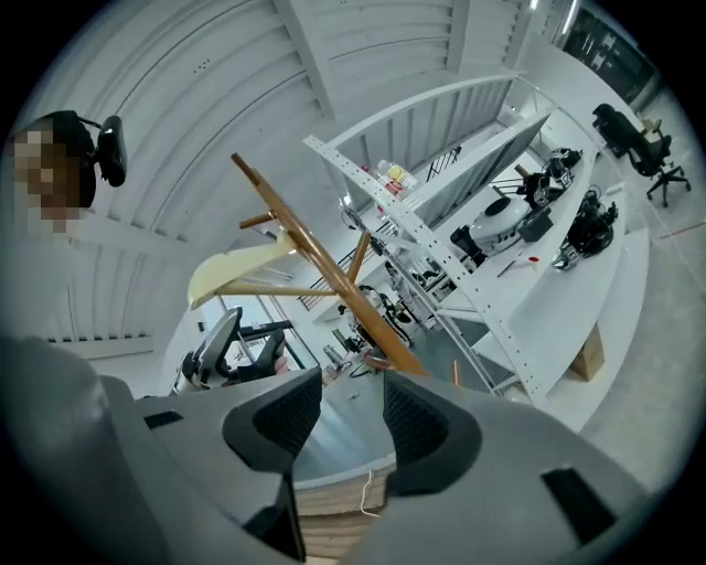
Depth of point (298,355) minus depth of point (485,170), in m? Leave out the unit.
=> 4.088
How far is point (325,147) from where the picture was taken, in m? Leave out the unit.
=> 0.558
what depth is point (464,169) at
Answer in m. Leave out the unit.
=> 0.439
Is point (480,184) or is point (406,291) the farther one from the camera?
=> point (406,291)
